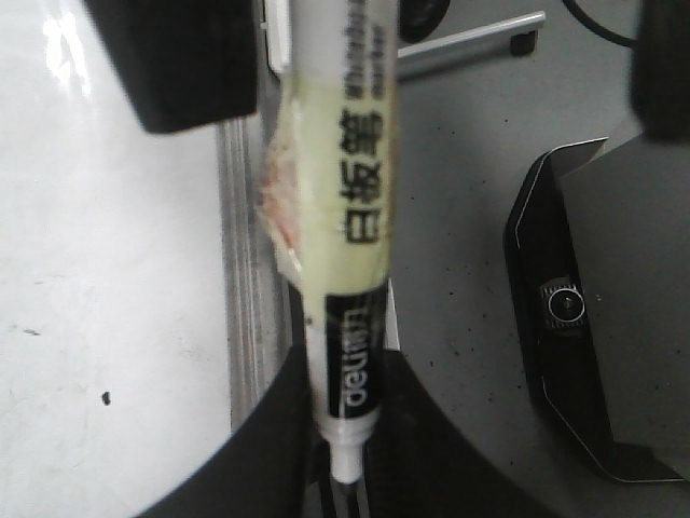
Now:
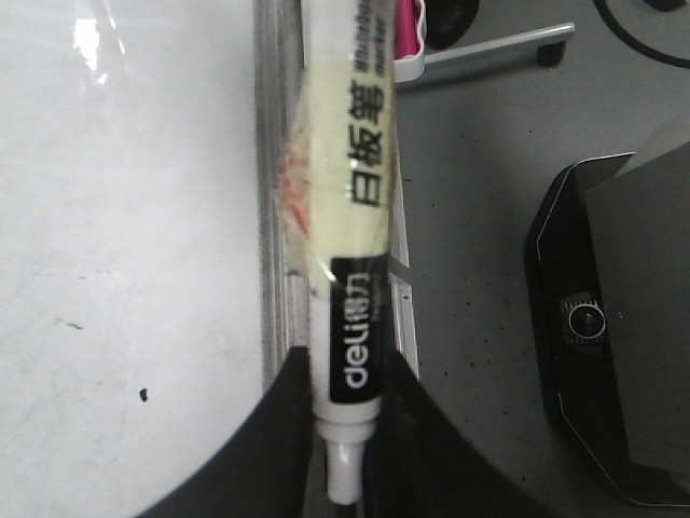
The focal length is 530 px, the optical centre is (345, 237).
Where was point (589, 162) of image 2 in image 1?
[564, 148]
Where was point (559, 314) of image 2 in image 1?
[539, 299]
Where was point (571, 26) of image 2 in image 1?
[542, 15]
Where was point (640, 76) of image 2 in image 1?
[611, 61]
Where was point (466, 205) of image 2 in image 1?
[445, 196]
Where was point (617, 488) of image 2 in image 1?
[602, 468]
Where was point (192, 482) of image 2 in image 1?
on the gripper
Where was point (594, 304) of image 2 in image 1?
[573, 288]
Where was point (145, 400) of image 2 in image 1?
[107, 404]
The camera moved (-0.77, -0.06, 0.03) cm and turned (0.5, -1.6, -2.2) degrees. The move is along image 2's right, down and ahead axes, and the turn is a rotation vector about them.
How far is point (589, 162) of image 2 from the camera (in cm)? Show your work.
In image 1: (564, 148)
Lens distortion: small
Without the rotation = (564, 148) rotated by (-0.5, 1.6, 2.2) degrees = (584, 161)
Shift in x = 584 - 589 = -5 px, too small to triangulate
Depth by eye ≈ 88.2 cm
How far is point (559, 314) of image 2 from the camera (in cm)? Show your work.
In image 1: (539, 299)
Lens distortion: small
Without the rotation = (539, 299) rotated by (-0.5, 1.6, 2.2) degrees = (554, 312)
Shift in x = 554 - 559 = -5 px, too small to triangulate
Depth by eye ≈ 85.0 cm
